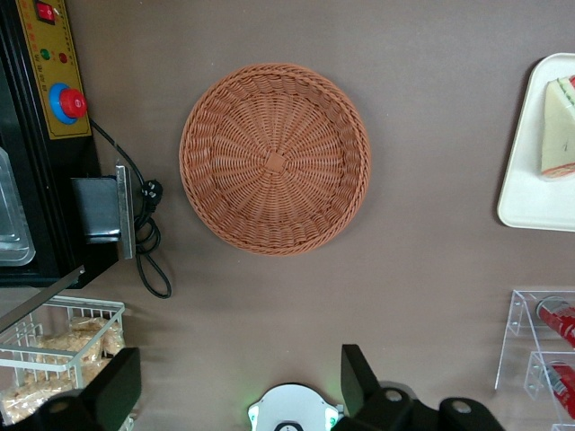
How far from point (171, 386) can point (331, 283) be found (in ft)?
1.363

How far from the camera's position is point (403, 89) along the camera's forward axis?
0.534 meters

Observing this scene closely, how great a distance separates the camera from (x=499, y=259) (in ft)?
1.982

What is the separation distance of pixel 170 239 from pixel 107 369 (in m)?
0.537

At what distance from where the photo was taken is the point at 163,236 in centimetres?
63.4

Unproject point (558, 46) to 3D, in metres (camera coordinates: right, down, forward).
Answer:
(0.388, -0.251, 0.504)

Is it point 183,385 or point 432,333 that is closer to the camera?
point 432,333

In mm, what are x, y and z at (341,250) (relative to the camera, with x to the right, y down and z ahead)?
(92, 54, 619)

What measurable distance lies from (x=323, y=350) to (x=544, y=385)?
37.4 centimetres

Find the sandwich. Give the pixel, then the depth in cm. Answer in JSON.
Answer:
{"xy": [559, 130], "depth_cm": 50.4}

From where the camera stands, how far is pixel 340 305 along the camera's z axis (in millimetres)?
651

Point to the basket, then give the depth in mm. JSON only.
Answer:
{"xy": [275, 158], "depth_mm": 562}

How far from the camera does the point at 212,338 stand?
0.692 meters

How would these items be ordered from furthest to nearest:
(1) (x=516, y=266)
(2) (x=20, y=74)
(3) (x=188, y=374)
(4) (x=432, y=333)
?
(3) (x=188, y=374) > (4) (x=432, y=333) > (1) (x=516, y=266) > (2) (x=20, y=74)

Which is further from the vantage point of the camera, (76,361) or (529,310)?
(529,310)

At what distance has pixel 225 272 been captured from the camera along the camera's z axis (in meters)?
0.647

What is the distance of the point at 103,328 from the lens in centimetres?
61.4

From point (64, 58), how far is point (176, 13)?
0.580 feet

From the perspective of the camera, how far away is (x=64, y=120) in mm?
502
